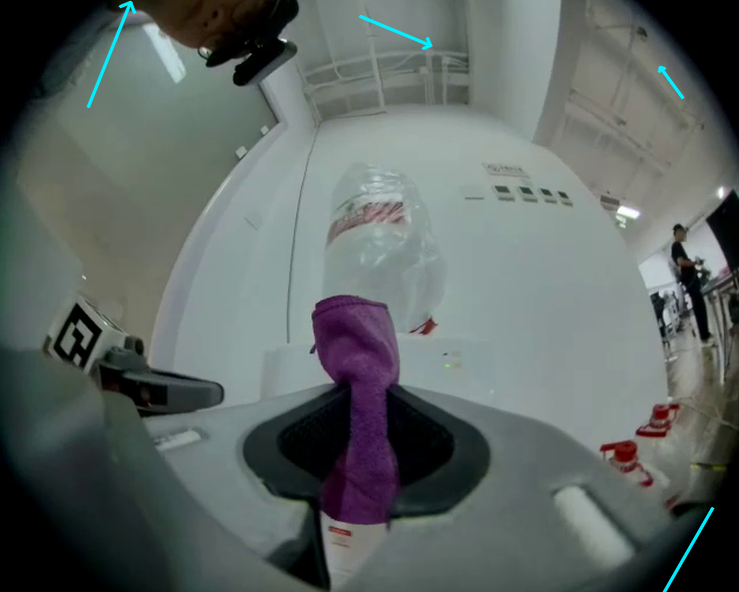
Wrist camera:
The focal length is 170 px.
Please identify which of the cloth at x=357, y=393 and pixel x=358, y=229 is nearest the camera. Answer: cloth at x=357, y=393
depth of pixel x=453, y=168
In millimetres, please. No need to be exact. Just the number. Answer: 705
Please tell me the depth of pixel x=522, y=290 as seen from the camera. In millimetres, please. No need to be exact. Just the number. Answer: 434
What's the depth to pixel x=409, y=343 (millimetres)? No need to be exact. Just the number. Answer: 182
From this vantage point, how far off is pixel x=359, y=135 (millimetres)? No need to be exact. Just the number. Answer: 1037
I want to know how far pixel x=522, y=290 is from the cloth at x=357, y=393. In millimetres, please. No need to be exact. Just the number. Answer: 590
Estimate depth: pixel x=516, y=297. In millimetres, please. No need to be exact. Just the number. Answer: 432
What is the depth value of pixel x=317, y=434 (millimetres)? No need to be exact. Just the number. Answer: 64
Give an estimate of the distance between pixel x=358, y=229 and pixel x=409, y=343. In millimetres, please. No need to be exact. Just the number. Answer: 223
